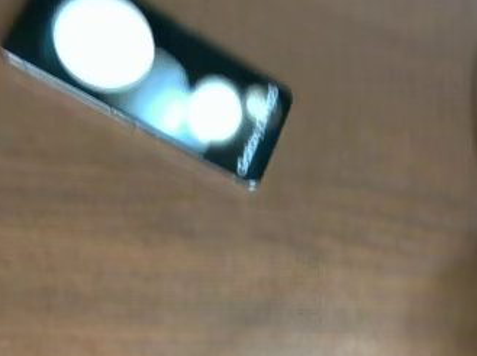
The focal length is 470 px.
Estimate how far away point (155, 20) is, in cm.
27.8
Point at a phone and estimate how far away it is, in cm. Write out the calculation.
Position in the image: (93, 42)
Opposite edges: (26, 5), (279, 136)
Size in pixels = √((279 − 26)² + (136 − 5)²) = 285 px
Real size ≈ 16.3 cm
Distance from the camera = focal length × real size / size in pixels = 470 × 16.3 / 285 = 26.9 cm
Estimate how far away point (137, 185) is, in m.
0.271
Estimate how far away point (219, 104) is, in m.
0.285
